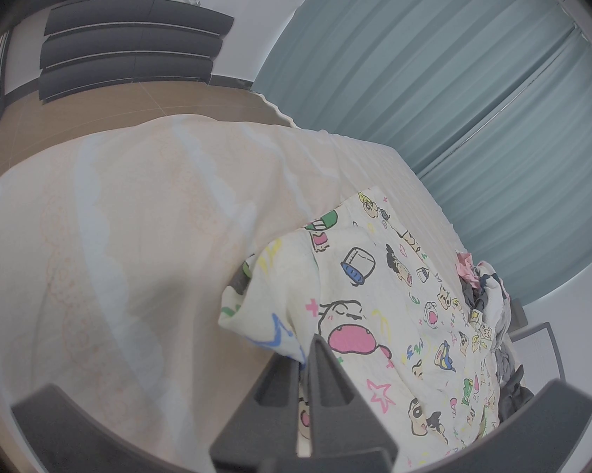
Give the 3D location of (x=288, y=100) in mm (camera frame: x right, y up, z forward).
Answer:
(-77, 1221, 1411)

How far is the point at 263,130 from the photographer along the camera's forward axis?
207mm

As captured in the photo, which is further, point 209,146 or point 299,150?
point 299,150

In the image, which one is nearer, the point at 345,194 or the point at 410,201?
the point at 345,194

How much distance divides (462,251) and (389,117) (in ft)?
3.34

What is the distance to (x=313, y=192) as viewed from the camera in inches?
7.15

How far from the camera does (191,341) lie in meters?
0.06

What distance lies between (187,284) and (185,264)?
0.01 m

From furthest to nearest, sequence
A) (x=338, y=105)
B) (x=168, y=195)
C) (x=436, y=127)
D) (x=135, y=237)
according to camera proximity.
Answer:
1. (x=338, y=105)
2. (x=436, y=127)
3. (x=168, y=195)
4. (x=135, y=237)

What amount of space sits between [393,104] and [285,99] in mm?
924

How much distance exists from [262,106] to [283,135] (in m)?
1.57

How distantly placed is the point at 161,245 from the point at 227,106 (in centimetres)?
144.9

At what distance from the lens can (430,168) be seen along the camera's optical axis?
3.502 feet

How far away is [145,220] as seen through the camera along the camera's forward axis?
78 millimetres

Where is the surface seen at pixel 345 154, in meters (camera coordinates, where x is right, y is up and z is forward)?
(0.097, 0.164, 0.338)

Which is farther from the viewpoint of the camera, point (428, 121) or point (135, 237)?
point (428, 121)

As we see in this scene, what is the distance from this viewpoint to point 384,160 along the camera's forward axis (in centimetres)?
56.9

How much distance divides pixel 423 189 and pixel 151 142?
44.74 inches

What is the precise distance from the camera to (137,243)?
2.79 inches

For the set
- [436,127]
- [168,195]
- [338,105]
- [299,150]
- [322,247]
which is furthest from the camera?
[338,105]

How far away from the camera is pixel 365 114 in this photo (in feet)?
3.81

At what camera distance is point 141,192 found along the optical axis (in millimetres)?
84

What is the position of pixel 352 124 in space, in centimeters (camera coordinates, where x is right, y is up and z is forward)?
(43.4, 87.6, 125.2)
